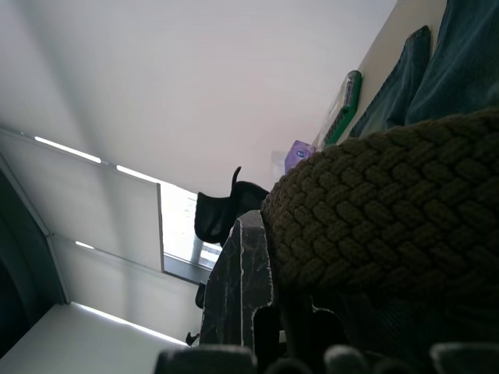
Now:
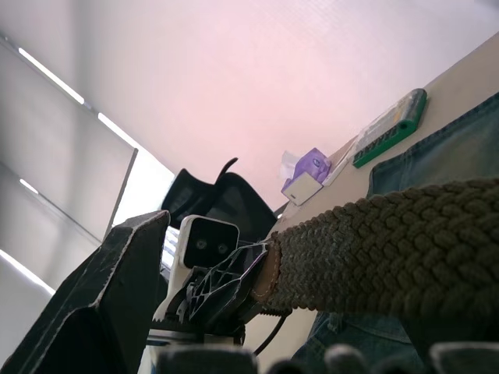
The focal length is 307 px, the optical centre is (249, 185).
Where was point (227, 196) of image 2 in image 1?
[245, 200]
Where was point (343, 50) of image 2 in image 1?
[291, 46]
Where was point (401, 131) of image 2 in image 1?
[346, 115]
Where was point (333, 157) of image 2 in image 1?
[315, 142]
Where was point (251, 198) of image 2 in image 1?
[263, 197]
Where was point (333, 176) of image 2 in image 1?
hidden
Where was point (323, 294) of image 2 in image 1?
on the gripper
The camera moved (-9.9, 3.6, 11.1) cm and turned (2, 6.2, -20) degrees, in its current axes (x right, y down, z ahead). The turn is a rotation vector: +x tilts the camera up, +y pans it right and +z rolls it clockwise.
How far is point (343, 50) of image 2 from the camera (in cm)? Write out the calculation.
Same point in image 1: (291, 46)
Lens distortion: small
Without the rotation = (291, 46) rotated by (-2, -6.2, 20) degrees = (300, 77)
Parallax in x = 300 - 343 = -43 px
Pixels from centre = 300 - 249 = 51 px
Depth = (focal length * move right - pixels from centre * move ahead) / parallax = (307 * (-9.9) - 51 * 11.1) / (-43) = (-3039.3 - 566.1) / (-43) = -3605.4 / (-43) = 83.8 cm
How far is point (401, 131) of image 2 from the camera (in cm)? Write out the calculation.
Same point in image 1: (346, 115)
Lens distortion: small
Without the rotation = (346, 115) rotated by (-2, -6.2, 20) degrees = (326, 158)
Parallax in x = 326 - 401 = -75 px
Pixels from centre = 326 - 249 = 77 px
Depth = (focal length * move right - pixels from centre * move ahead) / parallax = (307 * (-9.9) - 77 * 11.1) / (-75) = (-3039.3 - 854.7) / (-75) = -3894 / (-75) = 51.9 cm
